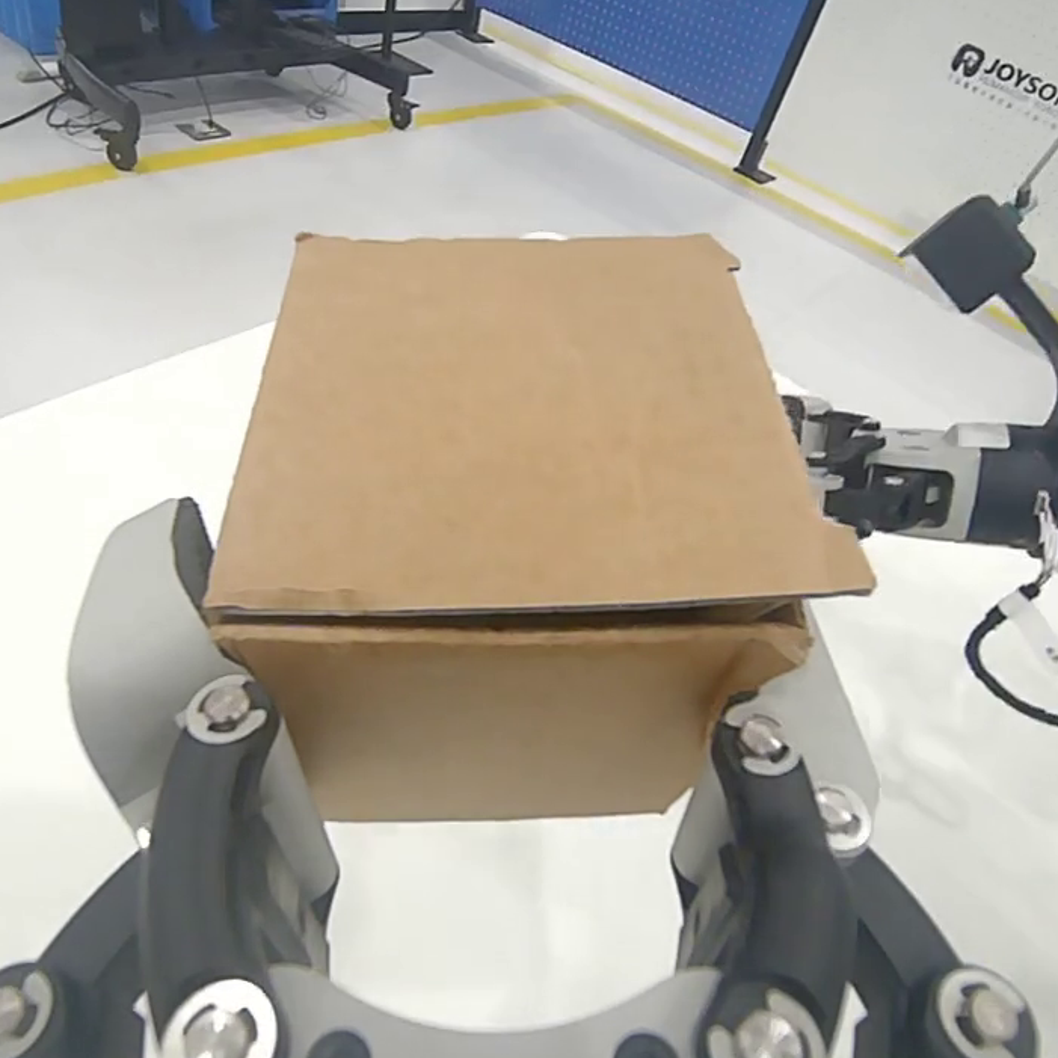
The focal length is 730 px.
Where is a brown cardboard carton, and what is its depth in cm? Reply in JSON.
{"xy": [513, 459], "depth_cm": 10.3}
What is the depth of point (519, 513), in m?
0.098
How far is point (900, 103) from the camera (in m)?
2.367
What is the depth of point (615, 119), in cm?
281.3
